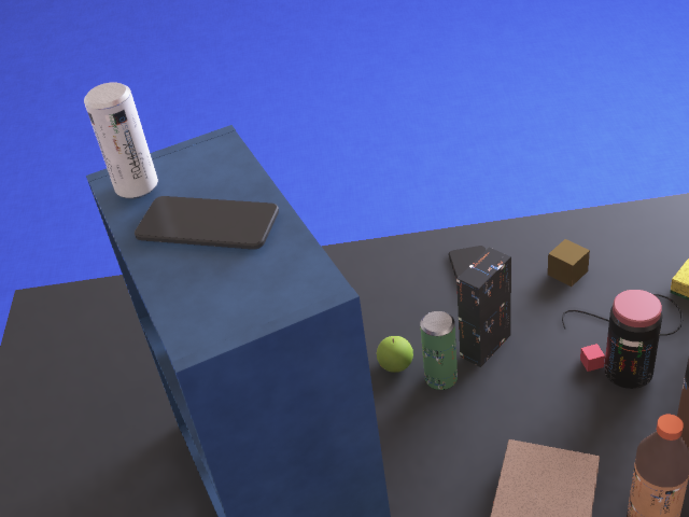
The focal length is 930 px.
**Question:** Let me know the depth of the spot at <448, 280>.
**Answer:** 1.68 meters

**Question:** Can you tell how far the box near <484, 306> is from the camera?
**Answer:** 1.44 meters

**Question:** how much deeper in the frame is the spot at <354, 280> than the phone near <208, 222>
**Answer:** 0.65 meters

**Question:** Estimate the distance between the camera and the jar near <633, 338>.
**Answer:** 1.37 meters

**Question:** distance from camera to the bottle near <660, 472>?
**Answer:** 1.15 meters

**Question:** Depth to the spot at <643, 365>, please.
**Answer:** 1.41 meters

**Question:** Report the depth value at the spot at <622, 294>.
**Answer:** 1.39 meters

